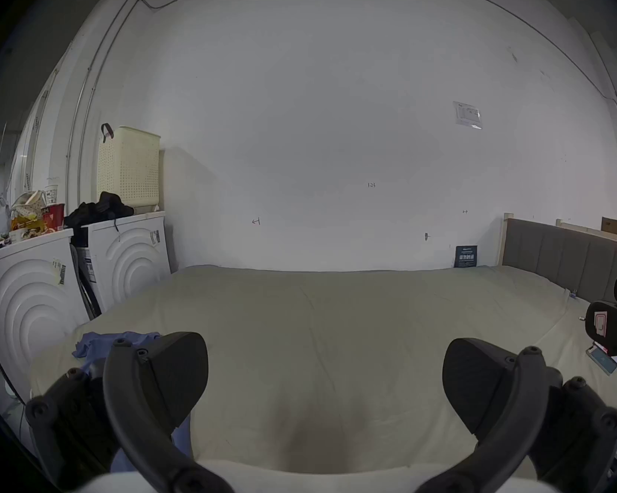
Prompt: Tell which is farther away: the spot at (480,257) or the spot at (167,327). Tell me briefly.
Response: The more distant is the spot at (480,257).

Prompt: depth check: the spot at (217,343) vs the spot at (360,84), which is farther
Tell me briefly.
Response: Farther: the spot at (360,84)

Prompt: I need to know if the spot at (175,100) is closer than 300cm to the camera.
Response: yes

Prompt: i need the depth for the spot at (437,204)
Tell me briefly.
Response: About 103.6cm from the camera.

